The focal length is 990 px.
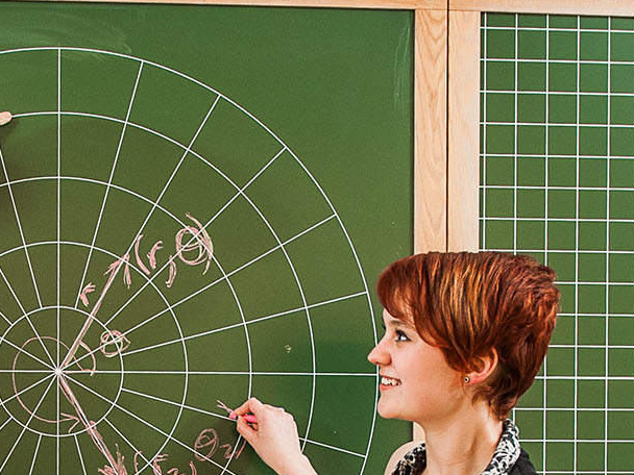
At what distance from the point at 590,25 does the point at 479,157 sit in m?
0.30

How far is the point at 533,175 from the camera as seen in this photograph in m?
1.79

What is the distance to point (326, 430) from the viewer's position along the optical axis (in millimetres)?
1699

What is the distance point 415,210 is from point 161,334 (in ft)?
1.58

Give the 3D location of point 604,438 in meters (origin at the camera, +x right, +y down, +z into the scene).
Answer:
(0.49, 0.35, 1.80)

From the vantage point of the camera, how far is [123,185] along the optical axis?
5.38 ft

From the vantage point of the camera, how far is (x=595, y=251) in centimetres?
181

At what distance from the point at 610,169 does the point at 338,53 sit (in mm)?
516

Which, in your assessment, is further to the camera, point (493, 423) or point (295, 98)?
point (295, 98)

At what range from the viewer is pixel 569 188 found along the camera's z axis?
1.80 m

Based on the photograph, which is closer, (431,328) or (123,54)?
(431,328)

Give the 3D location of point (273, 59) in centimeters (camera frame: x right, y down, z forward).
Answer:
(-8, -30, 170)

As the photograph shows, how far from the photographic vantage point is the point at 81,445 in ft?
5.27

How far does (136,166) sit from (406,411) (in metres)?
0.61

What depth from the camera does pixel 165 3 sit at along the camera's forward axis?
65.2 inches

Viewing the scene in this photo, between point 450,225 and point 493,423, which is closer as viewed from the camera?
point 493,423

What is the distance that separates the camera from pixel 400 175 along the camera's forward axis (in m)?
1.74

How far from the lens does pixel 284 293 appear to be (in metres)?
1.70

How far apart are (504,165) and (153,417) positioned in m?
0.74

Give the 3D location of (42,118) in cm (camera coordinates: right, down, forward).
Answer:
(-46, -20, 162)

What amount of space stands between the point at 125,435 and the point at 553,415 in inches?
28.9
